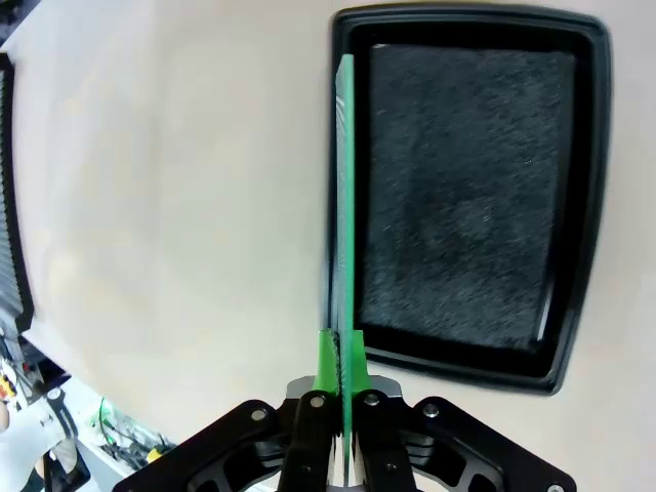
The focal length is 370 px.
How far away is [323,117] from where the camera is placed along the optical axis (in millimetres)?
211

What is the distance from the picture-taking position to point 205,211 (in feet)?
0.87

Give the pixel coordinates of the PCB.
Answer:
[344, 185]

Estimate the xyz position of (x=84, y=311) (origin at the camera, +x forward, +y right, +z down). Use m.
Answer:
(0.398, -0.314, 0.075)

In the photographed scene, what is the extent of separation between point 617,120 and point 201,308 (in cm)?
32.1

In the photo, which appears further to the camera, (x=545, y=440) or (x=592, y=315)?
(x=545, y=440)

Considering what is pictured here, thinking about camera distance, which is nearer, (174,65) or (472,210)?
(472,210)

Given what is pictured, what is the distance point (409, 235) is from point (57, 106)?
433mm

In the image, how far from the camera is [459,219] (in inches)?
7.20

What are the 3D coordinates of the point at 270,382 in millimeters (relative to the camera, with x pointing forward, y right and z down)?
(282, -48, 105)

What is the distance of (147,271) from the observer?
0.32 meters

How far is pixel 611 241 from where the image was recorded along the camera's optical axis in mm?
159

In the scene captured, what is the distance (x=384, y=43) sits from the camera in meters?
0.17

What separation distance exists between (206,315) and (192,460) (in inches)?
8.86

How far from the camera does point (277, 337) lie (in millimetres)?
266

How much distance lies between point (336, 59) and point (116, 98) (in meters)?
0.24

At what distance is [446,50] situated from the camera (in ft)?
0.54

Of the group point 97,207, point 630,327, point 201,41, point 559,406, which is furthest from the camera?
point 97,207
